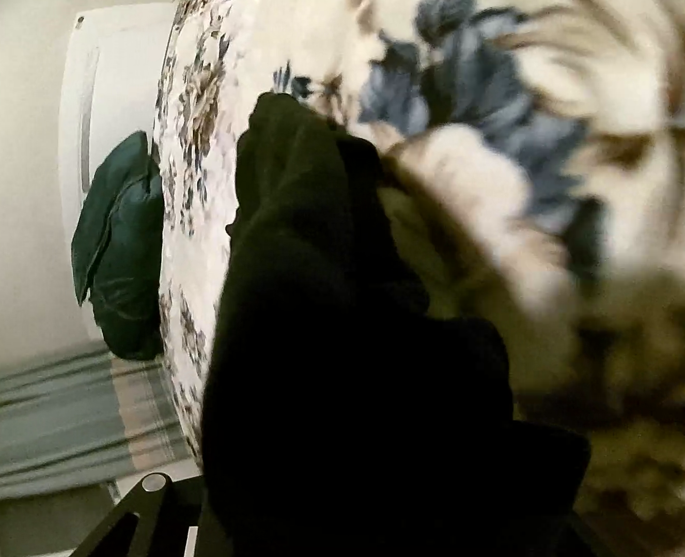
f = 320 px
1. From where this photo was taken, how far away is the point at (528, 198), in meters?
Roughly 0.115 meters
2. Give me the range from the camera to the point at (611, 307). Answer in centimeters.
Roughly 9.2 centimeters
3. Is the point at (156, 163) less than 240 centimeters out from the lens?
Yes
